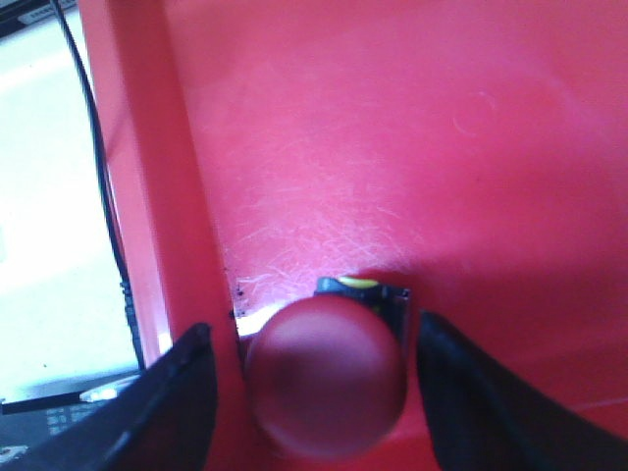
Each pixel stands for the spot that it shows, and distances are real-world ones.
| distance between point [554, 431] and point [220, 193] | 0.161 m |
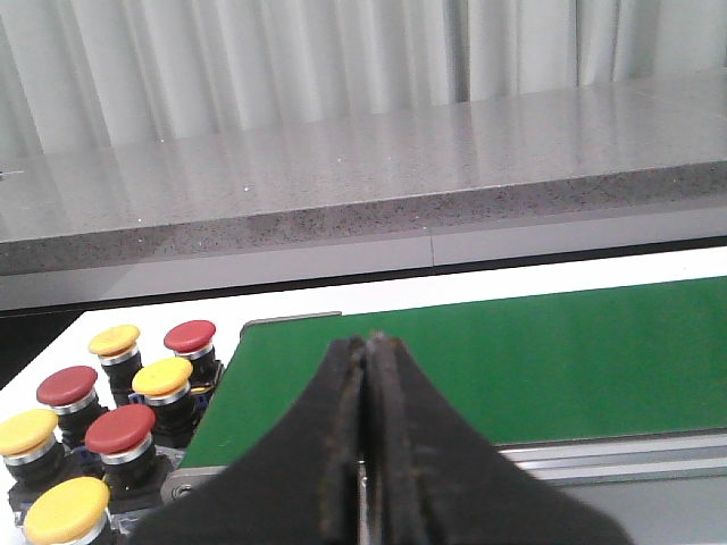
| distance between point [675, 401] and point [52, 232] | 0.636 m |
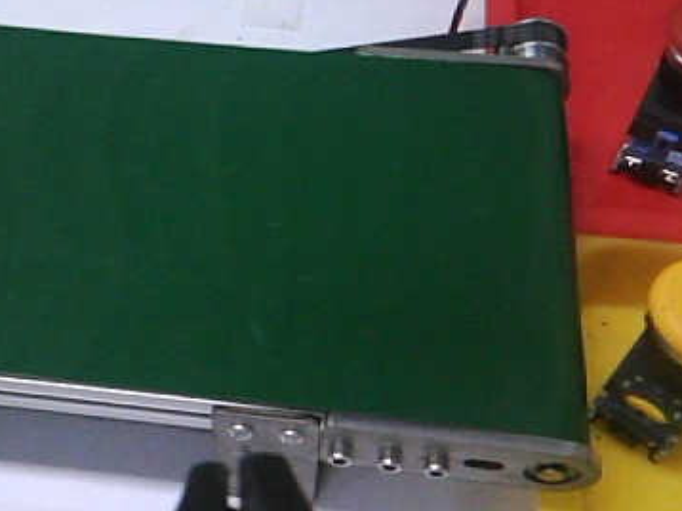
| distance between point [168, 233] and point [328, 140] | 0.068 m |
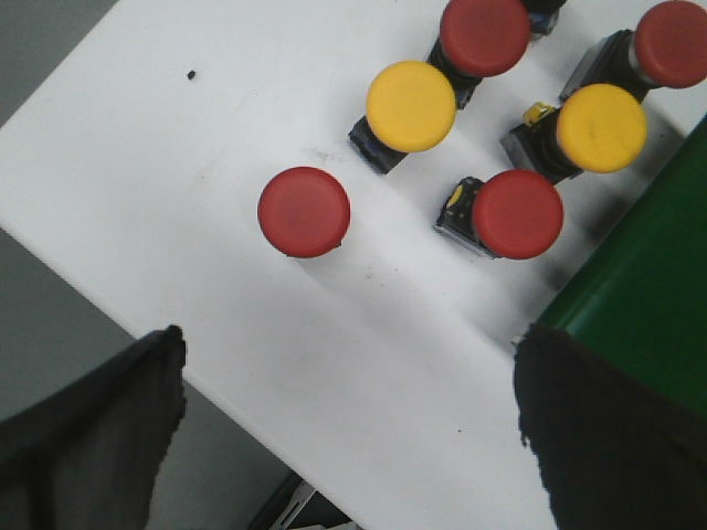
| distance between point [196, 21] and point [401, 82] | 0.135 m |
